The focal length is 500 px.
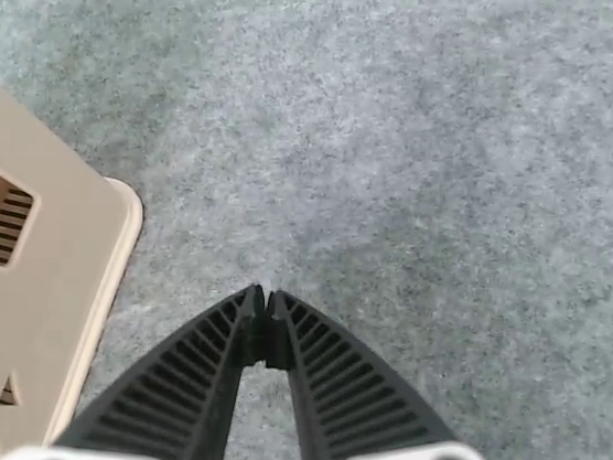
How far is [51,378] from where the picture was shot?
0.559 feet

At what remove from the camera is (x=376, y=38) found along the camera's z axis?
0.216m

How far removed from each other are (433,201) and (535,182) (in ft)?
0.122

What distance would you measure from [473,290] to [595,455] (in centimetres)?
6.0

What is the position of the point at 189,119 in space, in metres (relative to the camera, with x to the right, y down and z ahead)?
(-0.051, -0.048, 0.216)

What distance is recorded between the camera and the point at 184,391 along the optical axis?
93mm

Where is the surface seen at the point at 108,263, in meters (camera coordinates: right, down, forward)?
(-0.076, 0.013, 0.191)

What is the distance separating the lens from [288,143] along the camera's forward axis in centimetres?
20.5

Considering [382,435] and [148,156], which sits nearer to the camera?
[382,435]

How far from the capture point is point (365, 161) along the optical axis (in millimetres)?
197

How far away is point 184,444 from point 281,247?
0.113 m

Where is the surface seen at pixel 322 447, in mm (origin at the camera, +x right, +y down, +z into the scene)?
(3, 35, 80)

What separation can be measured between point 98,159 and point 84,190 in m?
0.052

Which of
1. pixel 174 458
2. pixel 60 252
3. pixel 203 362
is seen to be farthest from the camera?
pixel 60 252

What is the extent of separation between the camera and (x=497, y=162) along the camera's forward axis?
18.9cm

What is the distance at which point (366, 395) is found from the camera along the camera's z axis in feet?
0.300

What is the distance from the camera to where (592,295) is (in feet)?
0.555

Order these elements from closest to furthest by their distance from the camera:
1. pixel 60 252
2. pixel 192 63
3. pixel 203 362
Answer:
pixel 203 362 → pixel 60 252 → pixel 192 63

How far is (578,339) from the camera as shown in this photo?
0.542ft

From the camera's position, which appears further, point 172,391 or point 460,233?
point 460,233

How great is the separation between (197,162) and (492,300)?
12.7 cm

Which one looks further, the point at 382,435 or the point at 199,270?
the point at 199,270
